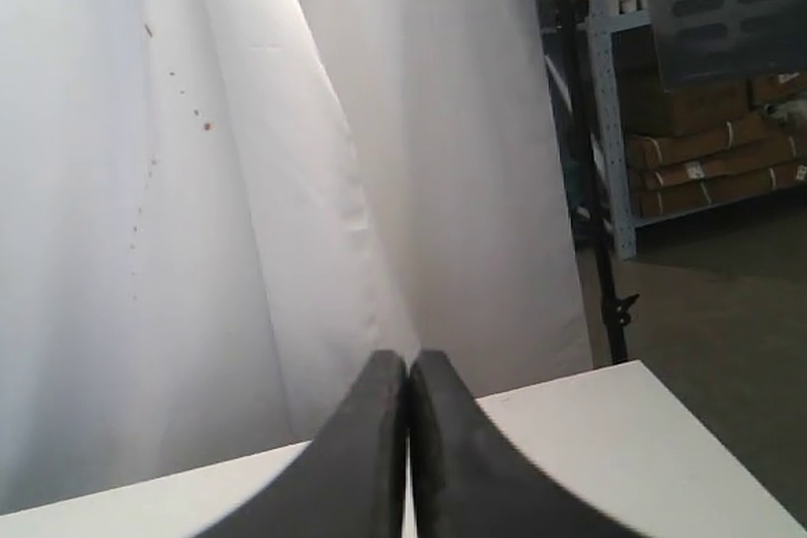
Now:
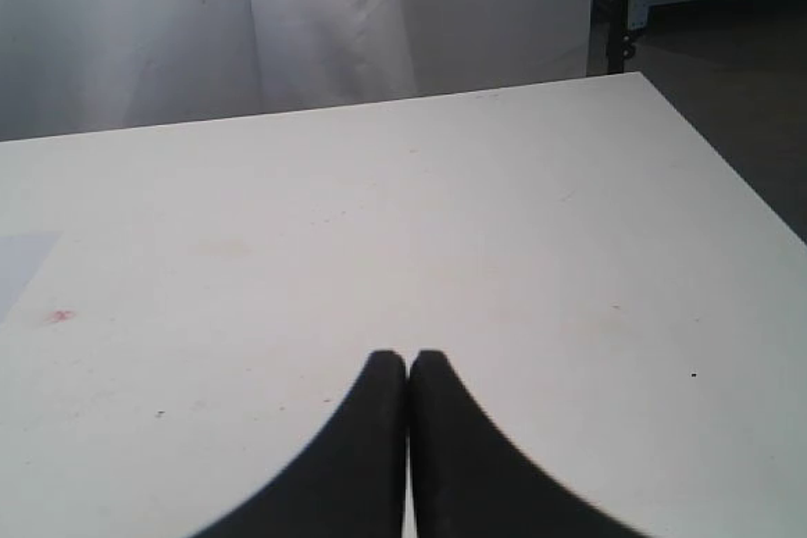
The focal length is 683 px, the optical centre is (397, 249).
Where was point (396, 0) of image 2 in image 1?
[402, 307]
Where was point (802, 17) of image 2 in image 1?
[781, 218]
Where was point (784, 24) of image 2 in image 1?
[765, 227]
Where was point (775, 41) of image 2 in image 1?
[762, 244]
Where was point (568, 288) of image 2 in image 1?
out of view
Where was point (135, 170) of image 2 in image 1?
[173, 533]
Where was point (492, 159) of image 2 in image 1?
hidden
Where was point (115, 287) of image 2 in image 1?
out of view
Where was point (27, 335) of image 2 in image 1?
out of view
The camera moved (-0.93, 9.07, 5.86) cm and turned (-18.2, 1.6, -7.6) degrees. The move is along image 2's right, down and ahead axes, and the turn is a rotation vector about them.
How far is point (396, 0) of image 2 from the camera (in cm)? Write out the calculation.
In image 1: (402, 307)
Lens distortion: small
With the camera's turn undone = (402, 307) rotated by (18.2, -1.6, 7.6) degrees = (390, 86)
Parallax in y = 86 - 0 = 86 px
Pixels from centre = 86 - 249 = -163 px
Depth = (focal length · move down - pixels from centre · move ahead) / parallax = (683 · 9.07 - (-163) · 5.86) / 86 = (6194.81 - (-955.18)) / 86 = 7149.99 / 86 = 83.1 cm
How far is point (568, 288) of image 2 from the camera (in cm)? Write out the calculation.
In image 1: out of view, so can't triangulate
Depth by eye ≈ 42.3 cm
